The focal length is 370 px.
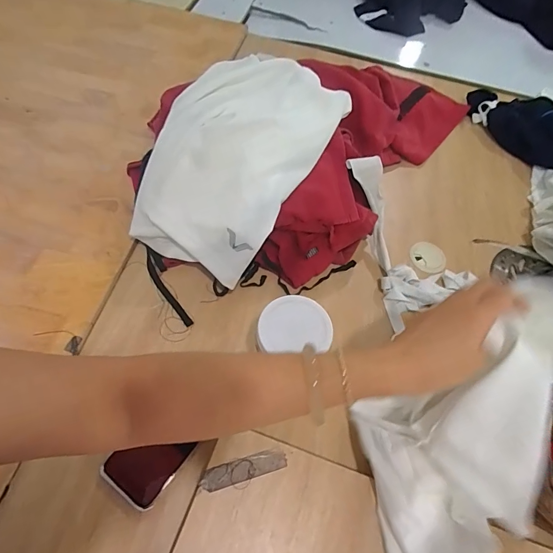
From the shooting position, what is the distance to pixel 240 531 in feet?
1.344

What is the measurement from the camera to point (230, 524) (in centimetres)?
41.2

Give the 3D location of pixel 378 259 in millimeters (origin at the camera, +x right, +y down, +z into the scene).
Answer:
(182, -30, 667)

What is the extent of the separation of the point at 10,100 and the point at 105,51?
0.860 ft

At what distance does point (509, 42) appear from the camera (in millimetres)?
1144

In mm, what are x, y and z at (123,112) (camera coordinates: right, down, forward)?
(-319, -341, 781)

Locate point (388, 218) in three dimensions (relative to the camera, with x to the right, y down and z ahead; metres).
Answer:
(0.214, -0.110, 0.714)

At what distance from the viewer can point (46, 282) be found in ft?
1.844

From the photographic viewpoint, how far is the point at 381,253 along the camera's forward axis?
653 millimetres

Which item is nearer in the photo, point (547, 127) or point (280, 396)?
point (280, 396)

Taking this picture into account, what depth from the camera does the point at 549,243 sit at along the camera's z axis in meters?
0.680

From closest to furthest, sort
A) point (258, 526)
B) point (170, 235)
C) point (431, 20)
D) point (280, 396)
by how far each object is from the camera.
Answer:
point (280, 396)
point (258, 526)
point (170, 235)
point (431, 20)

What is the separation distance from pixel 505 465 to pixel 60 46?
1140 mm

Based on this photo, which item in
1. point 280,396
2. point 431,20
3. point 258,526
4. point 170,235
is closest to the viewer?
point 280,396

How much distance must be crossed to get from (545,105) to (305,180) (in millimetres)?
692

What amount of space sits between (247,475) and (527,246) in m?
0.645

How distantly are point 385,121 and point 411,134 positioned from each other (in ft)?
0.262

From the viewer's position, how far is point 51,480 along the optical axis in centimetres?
44.8

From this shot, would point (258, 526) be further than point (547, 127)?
No

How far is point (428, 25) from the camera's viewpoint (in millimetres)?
1092

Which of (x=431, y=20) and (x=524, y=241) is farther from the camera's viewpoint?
(x=431, y=20)

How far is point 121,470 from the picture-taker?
44.8 centimetres

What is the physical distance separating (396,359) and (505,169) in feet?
2.363
